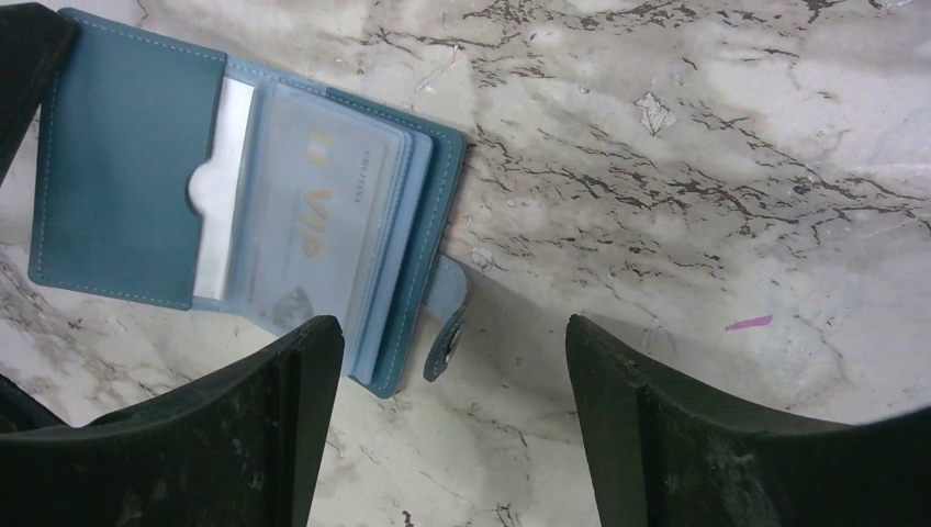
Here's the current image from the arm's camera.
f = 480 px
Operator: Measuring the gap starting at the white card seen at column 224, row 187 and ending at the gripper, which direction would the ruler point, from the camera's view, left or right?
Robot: right
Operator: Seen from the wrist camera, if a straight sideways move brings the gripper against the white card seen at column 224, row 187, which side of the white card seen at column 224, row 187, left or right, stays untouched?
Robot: left
